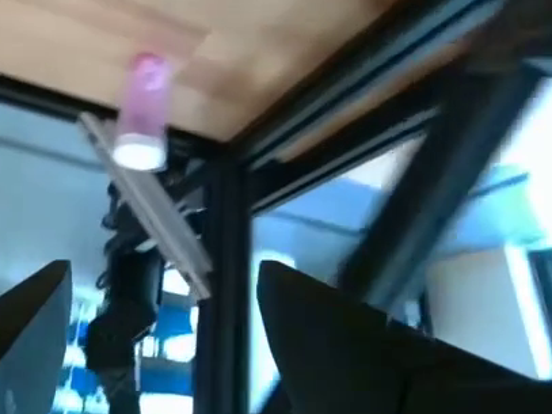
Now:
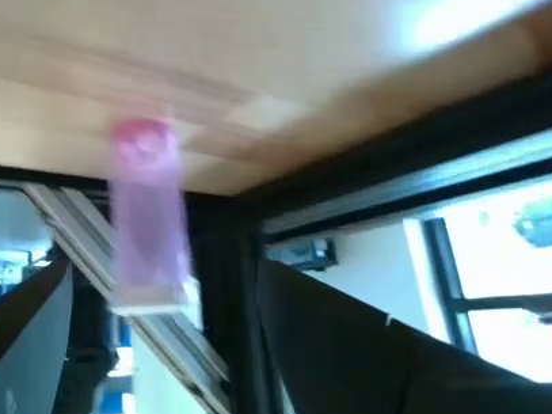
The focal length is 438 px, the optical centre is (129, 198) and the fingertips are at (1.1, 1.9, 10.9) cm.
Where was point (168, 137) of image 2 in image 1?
[162, 69]
